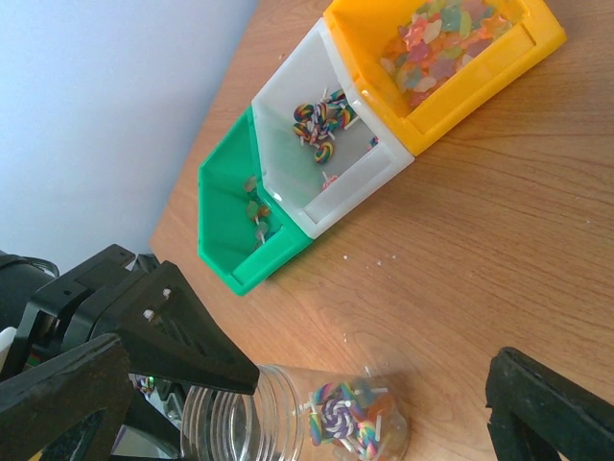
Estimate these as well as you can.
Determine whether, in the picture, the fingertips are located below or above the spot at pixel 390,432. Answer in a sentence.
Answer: The fingertips appear above the spot at pixel 390,432 in the picture.
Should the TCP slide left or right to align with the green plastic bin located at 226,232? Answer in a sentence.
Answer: The green plastic bin located at 226,232 is positioned to the gripper's left.
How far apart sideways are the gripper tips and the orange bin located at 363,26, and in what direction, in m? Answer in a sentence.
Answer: The side-to-side move that centers the gripper on the orange bin located at 363,26 is 0.048 metres right.
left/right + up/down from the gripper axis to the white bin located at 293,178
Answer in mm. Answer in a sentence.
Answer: To center the white bin located at 293,178 on the tool axis, the gripper moves 21 millimetres left and 45 millimetres down.
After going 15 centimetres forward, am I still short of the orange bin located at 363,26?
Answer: yes
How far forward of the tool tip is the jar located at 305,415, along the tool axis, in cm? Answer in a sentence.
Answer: Depth-wise, along the approach, the jar located at 305,415 lies in front of the fingers by 6.4 centimetres.
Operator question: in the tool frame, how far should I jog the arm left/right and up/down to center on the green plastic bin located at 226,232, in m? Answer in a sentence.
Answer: The alignment correction needed for the green plastic bin located at 226,232 in the end effector's frame is 0.103 metres left and 0.126 metres down.
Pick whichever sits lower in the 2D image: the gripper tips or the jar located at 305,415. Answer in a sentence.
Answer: The jar located at 305,415 is lower in the 2D image.
